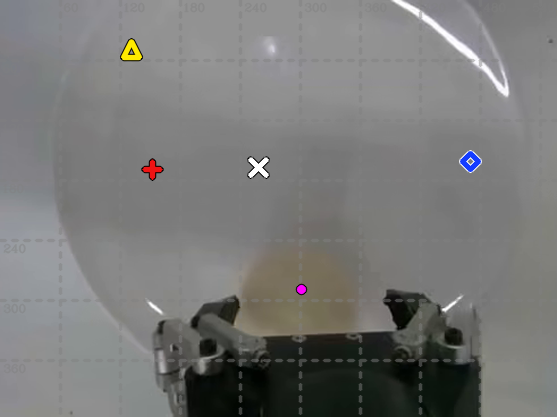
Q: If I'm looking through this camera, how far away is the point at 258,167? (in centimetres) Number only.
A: 27.0
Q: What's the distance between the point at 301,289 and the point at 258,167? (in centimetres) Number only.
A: 9.3
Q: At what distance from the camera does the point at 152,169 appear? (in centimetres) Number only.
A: 26.8
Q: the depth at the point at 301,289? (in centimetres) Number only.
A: 26.4
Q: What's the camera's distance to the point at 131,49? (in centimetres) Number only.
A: 26.0
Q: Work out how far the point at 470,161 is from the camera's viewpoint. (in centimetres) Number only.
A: 27.0
